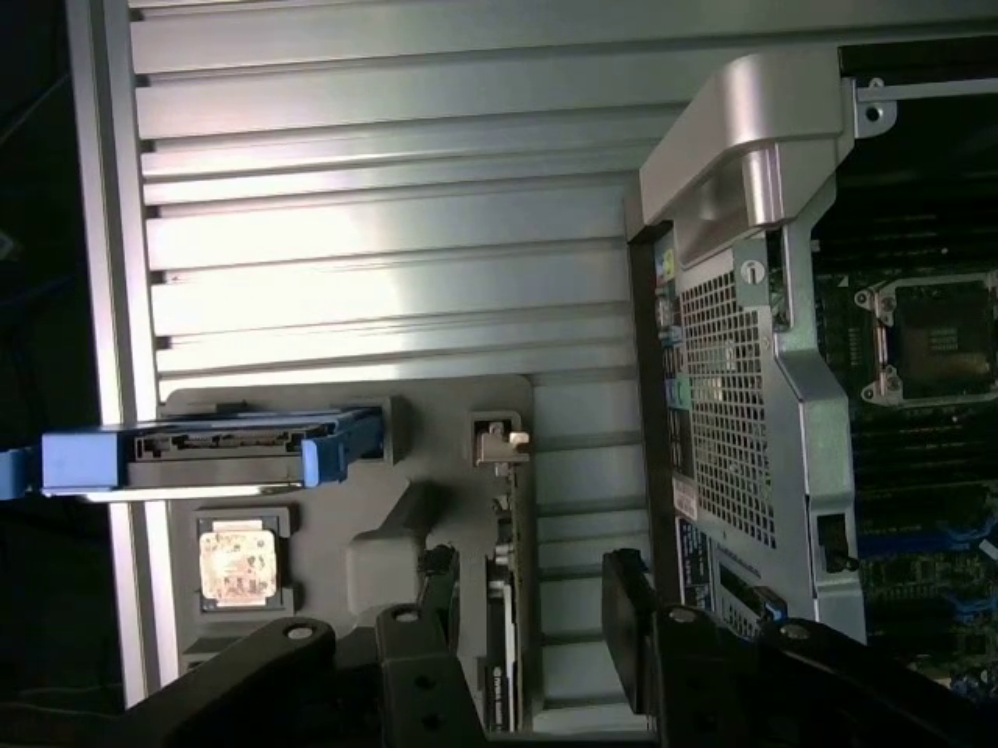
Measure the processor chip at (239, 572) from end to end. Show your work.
Actual span ≈ 4.9 cm
Edge pixels: (239, 521), (239, 606)
Span in the image = 606 − 521 = 85 px
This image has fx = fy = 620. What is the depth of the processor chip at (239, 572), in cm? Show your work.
Distance from the camera = focal length × actual span / span in the image = 620 × 4.9 / 85 = 35.7 cm
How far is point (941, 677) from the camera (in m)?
0.35
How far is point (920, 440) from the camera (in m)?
0.36
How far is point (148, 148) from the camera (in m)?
0.37
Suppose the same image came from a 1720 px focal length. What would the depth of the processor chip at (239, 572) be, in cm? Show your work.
Distance from the camera = focal length × actual span / span in the image = 1720 × 4.9 / 85 = 99.2 cm
